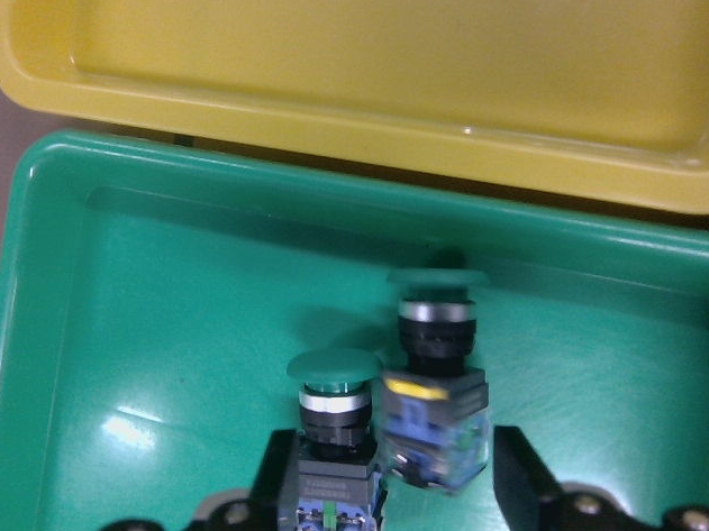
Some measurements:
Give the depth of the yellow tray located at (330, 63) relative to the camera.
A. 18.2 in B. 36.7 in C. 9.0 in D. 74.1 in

C.

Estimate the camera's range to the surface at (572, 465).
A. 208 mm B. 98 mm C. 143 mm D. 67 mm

A.

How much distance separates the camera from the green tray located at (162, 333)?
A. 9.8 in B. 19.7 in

A.

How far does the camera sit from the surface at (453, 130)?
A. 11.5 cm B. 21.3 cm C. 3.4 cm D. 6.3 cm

B.

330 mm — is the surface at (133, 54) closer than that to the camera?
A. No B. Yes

B.

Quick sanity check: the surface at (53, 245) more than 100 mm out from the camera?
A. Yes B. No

A.

